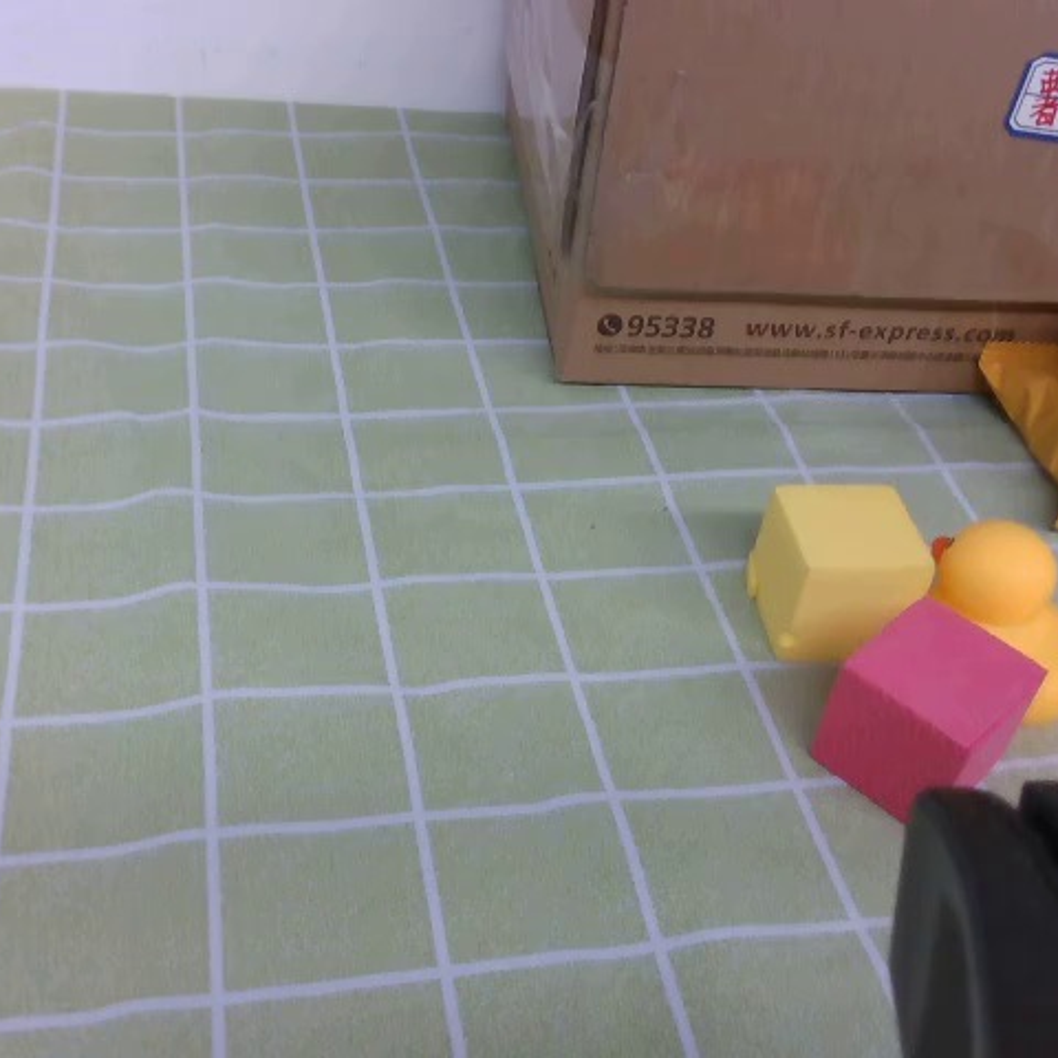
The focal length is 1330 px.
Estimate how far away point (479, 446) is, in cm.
43.3
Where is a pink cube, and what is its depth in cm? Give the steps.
Position in the image: (924, 706)
Edges: (867, 797), (976, 626)
Span in the image = √((976 − 867)² + (797 − 626)²) = 203 px
Actual span ≈ 5.1 cm
Depth = focal length × actual span ÷ span in the image = 1330 × 5.1 ÷ 203 = 33.4 cm
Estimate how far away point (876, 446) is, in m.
0.457
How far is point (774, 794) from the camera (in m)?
0.338
